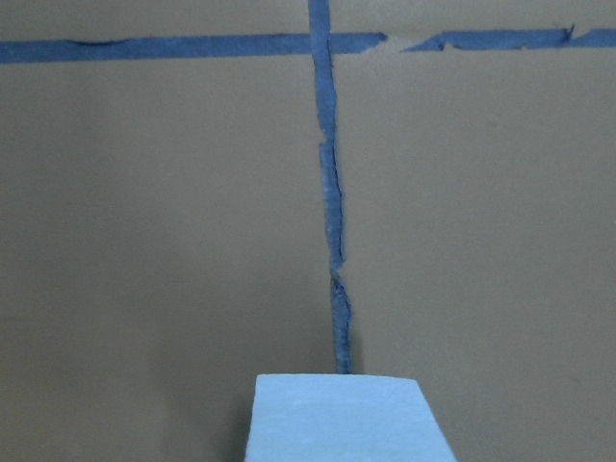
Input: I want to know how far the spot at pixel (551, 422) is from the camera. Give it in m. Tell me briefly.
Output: From where the picture was taken, the spot at pixel (551, 422) is about 0.211m away.
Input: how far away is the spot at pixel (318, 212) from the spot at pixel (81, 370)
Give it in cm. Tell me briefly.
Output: distance from the spot at pixel (81, 370) to the spot at pixel (318, 212) is roughly 12.3cm
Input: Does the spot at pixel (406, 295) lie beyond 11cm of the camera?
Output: Yes.
